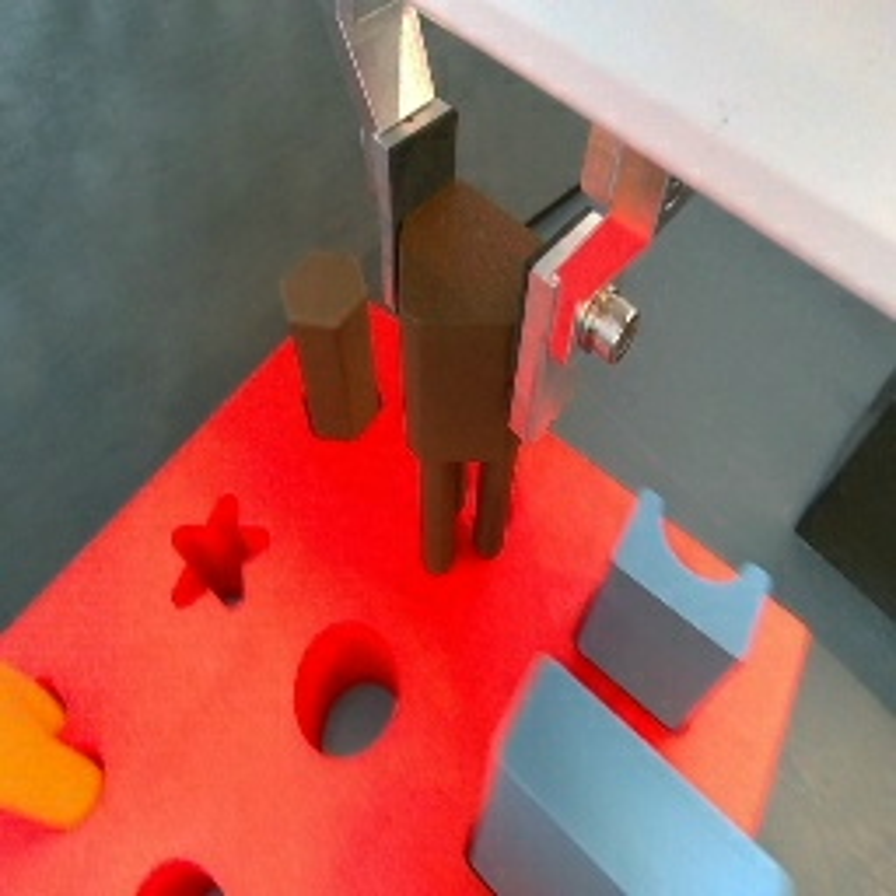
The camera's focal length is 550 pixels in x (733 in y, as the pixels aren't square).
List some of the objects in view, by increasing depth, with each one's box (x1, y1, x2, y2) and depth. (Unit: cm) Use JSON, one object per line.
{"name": "blue rectangular block", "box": [469, 658, 791, 896], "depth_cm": 7.8}
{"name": "orange plastic piece", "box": [0, 662, 102, 830], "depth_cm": 15.3}
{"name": "blue notched block", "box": [578, 490, 770, 728], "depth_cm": 15.3}
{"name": "red board with holes", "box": [0, 318, 808, 896], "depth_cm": 19.4}
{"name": "brown hexagonal peg", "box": [280, 252, 378, 441], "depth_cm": 19.9}

